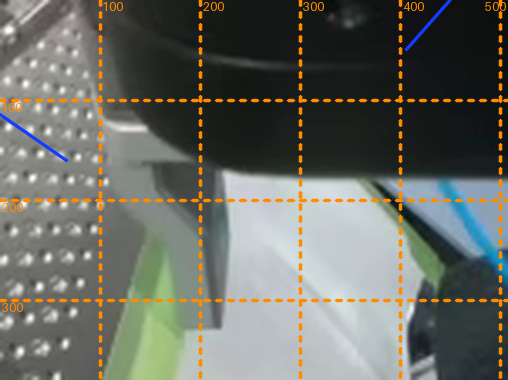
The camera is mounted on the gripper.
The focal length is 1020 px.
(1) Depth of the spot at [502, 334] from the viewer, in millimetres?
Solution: About 821 mm
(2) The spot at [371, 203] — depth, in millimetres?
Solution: About 887 mm
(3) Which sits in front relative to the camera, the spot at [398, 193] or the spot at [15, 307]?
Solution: The spot at [15, 307]
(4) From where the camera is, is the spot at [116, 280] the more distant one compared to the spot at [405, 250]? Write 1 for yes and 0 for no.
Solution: 0
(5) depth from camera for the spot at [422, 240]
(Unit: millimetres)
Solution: About 945 mm
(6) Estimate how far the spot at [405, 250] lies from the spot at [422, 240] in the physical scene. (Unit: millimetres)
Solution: About 46 mm
